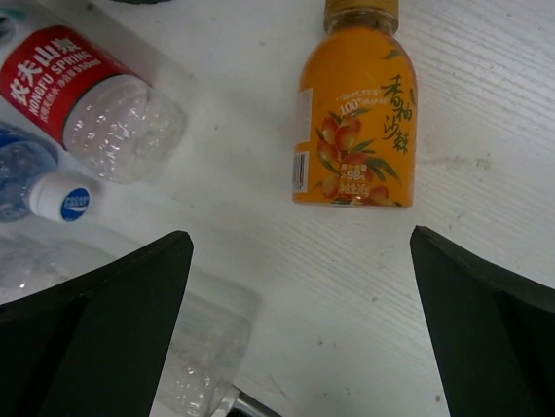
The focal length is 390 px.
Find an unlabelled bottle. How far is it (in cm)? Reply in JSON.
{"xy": [195, 341], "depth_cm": 29.7}
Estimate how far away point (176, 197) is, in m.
0.28
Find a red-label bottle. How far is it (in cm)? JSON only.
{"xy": [89, 97], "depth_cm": 21.8}
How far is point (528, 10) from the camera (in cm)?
21.1
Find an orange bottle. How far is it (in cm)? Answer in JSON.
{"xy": [355, 107], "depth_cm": 17.9}
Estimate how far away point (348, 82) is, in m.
0.18
